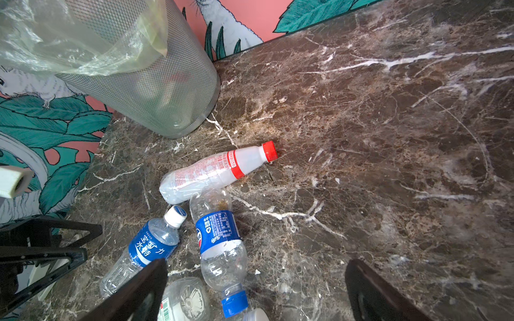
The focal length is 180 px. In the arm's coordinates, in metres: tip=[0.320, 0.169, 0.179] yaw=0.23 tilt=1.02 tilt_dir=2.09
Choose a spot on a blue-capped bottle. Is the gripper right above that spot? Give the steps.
Blue-capped bottle: pixel (223, 260)
Going straight down, the gripper lands at: (308, 268)
Gap right in the picture ~ -0.091 m
Gap up in the picture ~ 0.010 m
Picture right, in the arm's axes = (cos(yaw), sin(yaw)) = (cos(0.23), sin(0.23)) = (0.974, 0.228)
Picture up, in the arm's axes = (-sin(yaw), cos(yaw)) = (-0.228, 0.974)
Move = gap right * picture right + gap up * picture up = -0.091 * (0.974, 0.228) + 0.010 * (-0.228, 0.974) = (-0.091, -0.011) m
Goal = tip + move = (0.320, 0.169) + (-0.091, -0.011) = (0.229, 0.158) m
Distance to move = sqrt((-0.091)**2 + (-0.011)**2) = 0.092 m
Lined up (within 0.02 m)? 0.092 >= 0.02, so no
